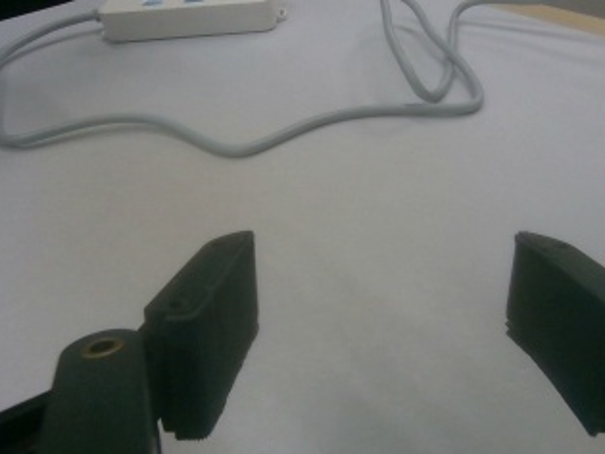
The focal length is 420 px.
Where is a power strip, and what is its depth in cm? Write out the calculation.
Position in the image: (137, 20)
Edges: (100, 21), (281, 21)
Span in pixels = 281 − 100 = 181 px
True span ≈ 16.8 cm
Depth = focal length × true span ÷ span in pixels = 420 × 16.8 ÷ 181 = 39.0 cm
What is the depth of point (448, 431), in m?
0.157
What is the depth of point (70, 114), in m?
0.307
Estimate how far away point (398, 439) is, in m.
0.156
